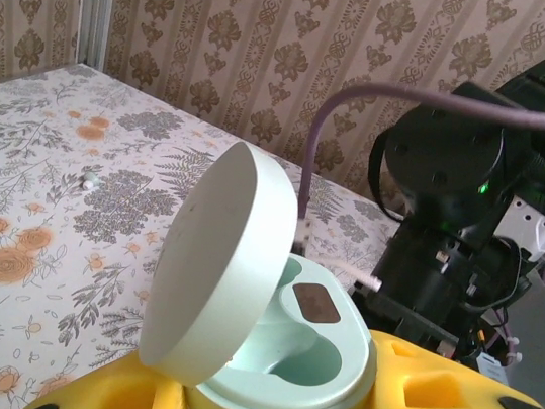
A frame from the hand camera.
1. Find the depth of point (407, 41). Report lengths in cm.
68
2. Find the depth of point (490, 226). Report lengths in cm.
26
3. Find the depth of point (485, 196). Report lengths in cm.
21
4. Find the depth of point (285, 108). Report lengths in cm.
79
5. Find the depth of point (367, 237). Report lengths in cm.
65
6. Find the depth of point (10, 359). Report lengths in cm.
30
